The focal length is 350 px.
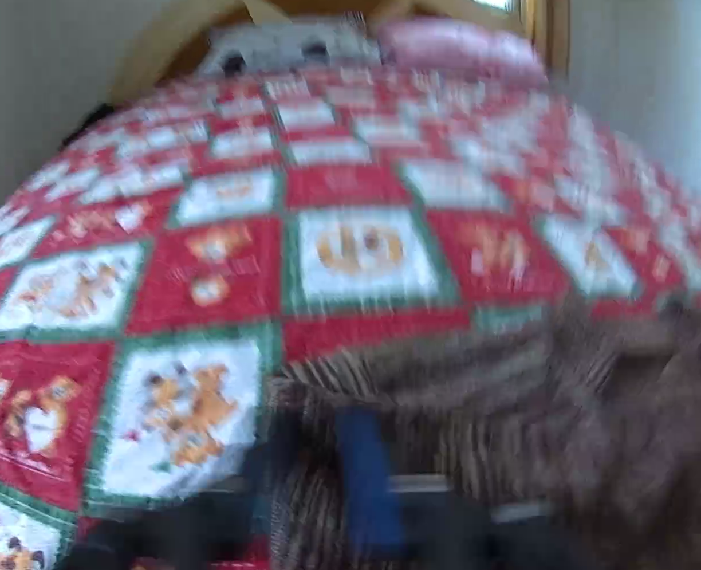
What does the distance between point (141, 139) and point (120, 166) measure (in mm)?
123

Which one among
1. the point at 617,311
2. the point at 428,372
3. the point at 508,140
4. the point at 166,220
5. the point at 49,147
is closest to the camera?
the point at 428,372

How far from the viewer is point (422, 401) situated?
12.5 centimetres

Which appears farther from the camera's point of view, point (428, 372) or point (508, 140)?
point (508, 140)

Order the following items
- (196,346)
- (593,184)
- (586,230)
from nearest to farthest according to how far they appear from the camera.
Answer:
(196,346) < (586,230) < (593,184)

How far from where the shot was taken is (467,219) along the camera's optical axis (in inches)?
9.72

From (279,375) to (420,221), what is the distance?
0.146 metres

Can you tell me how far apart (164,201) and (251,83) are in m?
0.660

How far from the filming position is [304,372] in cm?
13.2

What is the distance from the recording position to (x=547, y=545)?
0.163 feet

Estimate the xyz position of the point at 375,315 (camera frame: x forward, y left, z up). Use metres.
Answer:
(0.171, -0.012, -0.015)

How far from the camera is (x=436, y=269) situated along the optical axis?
0.650ft

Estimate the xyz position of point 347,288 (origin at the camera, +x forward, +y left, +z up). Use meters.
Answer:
(0.183, 0.001, -0.002)

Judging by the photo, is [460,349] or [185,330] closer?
[460,349]

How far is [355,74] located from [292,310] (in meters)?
0.886

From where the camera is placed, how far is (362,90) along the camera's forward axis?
0.643 m

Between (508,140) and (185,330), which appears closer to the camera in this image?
(185,330)

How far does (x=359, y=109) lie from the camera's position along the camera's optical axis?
20.39 inches

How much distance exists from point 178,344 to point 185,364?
0.045 ft

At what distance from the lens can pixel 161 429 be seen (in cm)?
12.4

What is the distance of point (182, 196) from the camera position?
0.888ft

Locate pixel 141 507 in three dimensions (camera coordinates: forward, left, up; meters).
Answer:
(0.098, 0.081, -0.085)

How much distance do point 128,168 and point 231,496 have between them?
0.440 m
